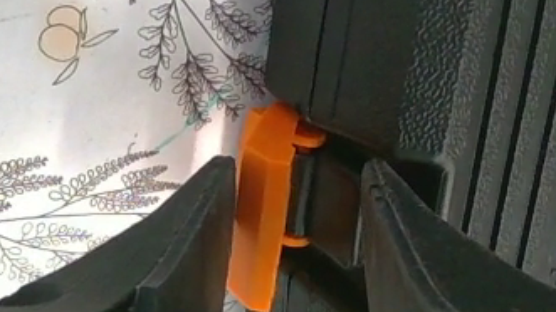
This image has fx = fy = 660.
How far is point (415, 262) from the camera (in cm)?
8.7
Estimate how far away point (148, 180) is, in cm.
17.7
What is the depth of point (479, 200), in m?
0.160
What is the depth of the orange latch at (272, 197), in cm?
16.7
